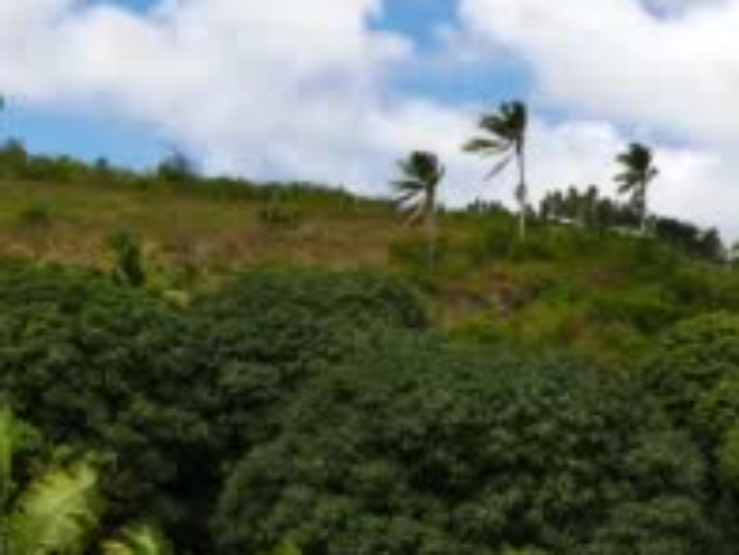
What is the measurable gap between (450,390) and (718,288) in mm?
28652

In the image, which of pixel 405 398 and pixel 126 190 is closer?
pixel 405 398

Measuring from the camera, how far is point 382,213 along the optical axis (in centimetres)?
5938

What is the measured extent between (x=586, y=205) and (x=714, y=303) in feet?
79.7

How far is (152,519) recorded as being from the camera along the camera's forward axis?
2190 cm

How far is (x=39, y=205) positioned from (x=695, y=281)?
78.4 feet

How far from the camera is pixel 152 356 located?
2204 centimetres

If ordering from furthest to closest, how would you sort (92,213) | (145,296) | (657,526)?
(92,213) > (145,296) > (657,526)

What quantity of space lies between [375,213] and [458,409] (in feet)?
130

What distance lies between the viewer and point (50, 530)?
13165mm

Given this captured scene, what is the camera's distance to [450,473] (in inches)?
783

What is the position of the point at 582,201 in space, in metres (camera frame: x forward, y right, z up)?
(70.78, 10.04, 3.62)

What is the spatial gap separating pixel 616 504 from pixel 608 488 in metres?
0.21

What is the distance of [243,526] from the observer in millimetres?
21038

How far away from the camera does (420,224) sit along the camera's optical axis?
2235 inches

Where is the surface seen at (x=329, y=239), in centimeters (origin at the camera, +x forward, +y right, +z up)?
(5498, -152, 142)

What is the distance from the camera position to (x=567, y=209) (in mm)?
70310

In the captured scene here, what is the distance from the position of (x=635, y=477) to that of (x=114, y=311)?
7935mm

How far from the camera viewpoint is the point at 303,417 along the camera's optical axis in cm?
2120

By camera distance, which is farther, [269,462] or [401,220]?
[401,220]

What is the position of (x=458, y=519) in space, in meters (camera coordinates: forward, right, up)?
(19.49, 1.13, -3.12)

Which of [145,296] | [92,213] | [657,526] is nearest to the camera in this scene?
[657,526]
